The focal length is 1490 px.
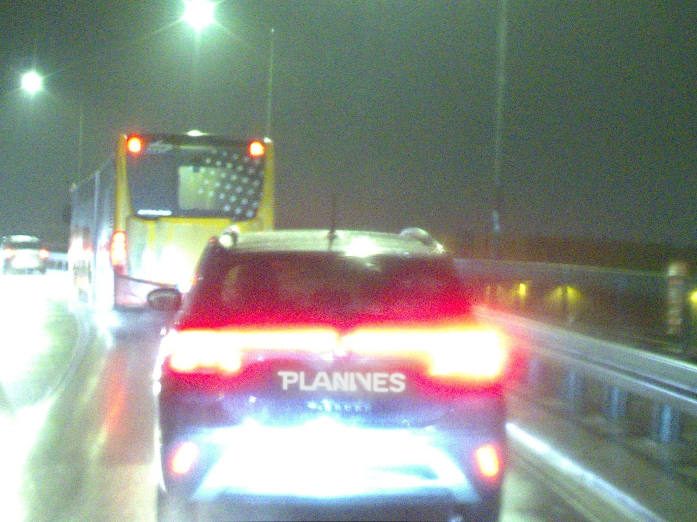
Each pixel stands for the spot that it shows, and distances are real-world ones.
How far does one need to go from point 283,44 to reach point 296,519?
1.98 meters

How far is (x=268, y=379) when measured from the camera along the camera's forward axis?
6.31m

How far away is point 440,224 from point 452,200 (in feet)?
0.51

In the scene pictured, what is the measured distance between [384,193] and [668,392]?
385 cm

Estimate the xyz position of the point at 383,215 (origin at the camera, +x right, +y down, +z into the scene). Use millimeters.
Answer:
(148, -193, 6328)

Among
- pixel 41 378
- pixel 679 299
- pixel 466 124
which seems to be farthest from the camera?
pixel 679 299

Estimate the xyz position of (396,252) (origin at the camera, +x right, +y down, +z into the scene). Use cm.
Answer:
(21, -4, 650)

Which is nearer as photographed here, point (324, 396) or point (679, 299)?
point (324, 396)

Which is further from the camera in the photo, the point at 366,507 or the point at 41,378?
the point at 41,378

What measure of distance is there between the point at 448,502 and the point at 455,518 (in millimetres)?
82

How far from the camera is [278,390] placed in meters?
6.33

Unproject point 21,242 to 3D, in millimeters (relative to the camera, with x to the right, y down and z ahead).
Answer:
(-12404, -678, 56404)

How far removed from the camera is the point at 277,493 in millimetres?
6223

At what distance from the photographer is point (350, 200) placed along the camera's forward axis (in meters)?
6.39

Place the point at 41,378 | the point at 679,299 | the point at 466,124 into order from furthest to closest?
the point at 679,299 → the point at 41,378 → the point at 466,124

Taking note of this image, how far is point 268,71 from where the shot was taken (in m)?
6.30

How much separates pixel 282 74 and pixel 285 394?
1.35 meters

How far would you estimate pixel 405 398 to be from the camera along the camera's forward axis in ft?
20.8

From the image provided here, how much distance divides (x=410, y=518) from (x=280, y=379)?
80cm

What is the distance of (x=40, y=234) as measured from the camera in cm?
5673

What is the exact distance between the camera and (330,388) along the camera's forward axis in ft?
20.6

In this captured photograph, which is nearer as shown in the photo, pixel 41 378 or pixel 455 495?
pixel 455 495

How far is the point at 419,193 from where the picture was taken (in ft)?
21.1
